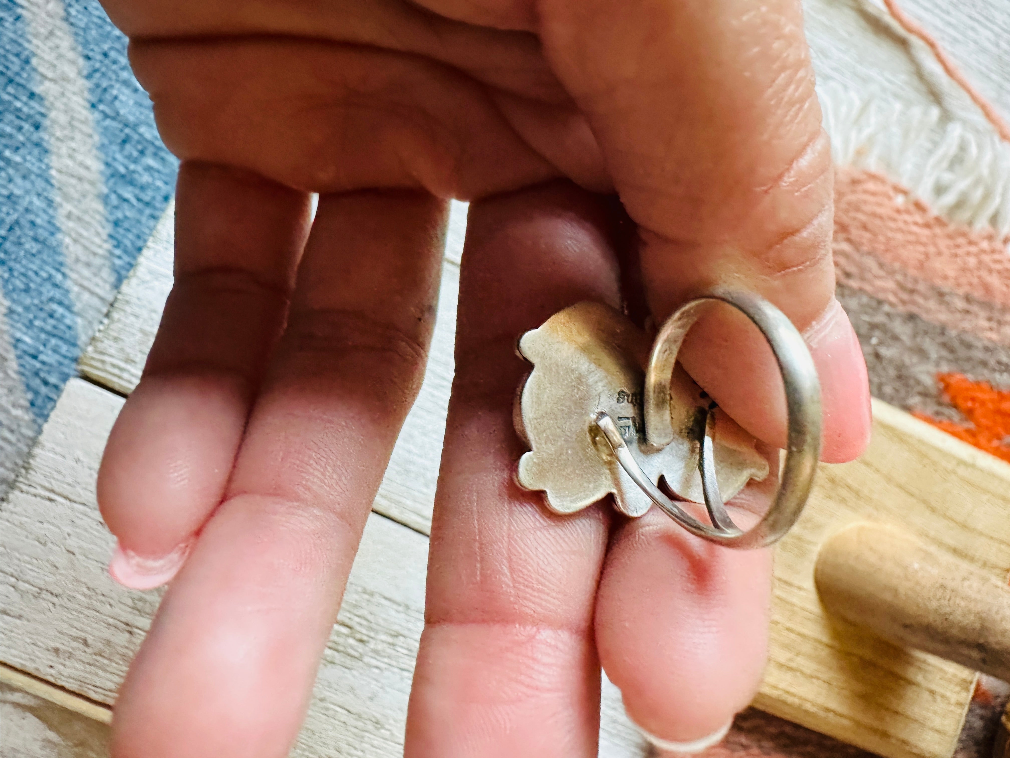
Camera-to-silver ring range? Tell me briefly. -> Roughly 98 millimeters from the viewpoint.
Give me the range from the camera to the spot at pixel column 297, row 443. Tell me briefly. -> Roughly 121 millimeters from the viewpoint.
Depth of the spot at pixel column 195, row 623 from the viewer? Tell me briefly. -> Roughly 108 millimeters.
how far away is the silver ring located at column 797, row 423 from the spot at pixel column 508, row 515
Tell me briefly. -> My estimate is 29 millimeters.
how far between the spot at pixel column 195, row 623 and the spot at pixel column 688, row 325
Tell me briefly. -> Roughly 51 millimeters in a straight line.
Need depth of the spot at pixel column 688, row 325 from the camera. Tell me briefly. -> Depth: 109 millimeters.
